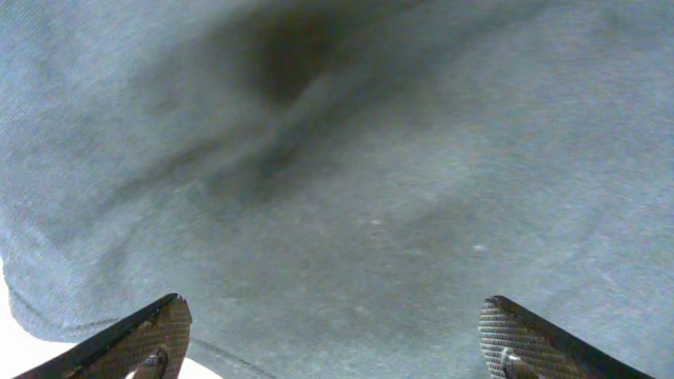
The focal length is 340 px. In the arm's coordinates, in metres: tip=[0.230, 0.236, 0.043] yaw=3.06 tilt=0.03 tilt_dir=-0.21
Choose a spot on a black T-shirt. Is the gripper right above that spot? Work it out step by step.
Black T-shirt: pixel (474, 185)
Where the gripper would land: (338, 220)
Offset right in the image: about 0.054 m
Offset up in the image: about 0.017 m
Image right, in the arm's axes = (cos(yaw), sin(yaw)) = (cos(3.06), sin(3.06)) = (-0.997, 0.082)
Image up, in the arm's axes = (-sin(yaw), cos(yaw)) = (-0.082, -0.997)
Move = offset right * image right + offset up * image up = 0.054 * (-0.997, 0.082) + 0.017 * (-0.082, -0.997) = (-0.055, -0.013) m
Target = tip + move = (0.230, 0.236) + (-0.055, -0.013) = (0.175, 0.223) m
Distance to move = sqrt((-0.055)^2 + (-0.013)^2) = 0.057 m
Lined up (within 0.02 m)? 0.057 >= 0.02, so no
